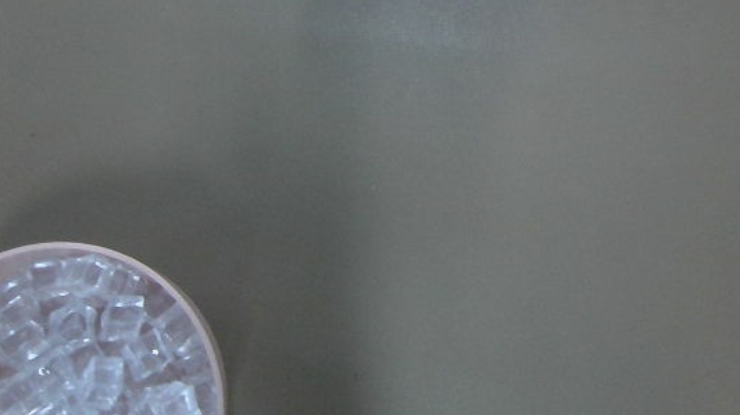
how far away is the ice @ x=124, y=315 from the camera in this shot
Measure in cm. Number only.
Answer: 39.9
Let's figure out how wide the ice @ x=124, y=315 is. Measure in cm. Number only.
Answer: 2.7
